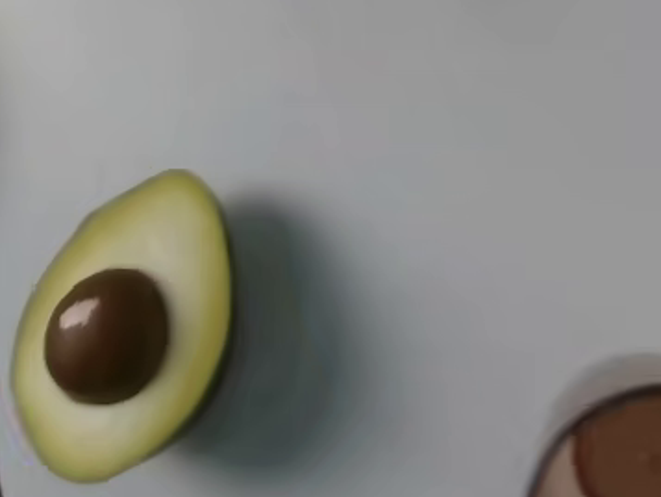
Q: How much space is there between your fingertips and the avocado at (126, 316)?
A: 198 millimeters
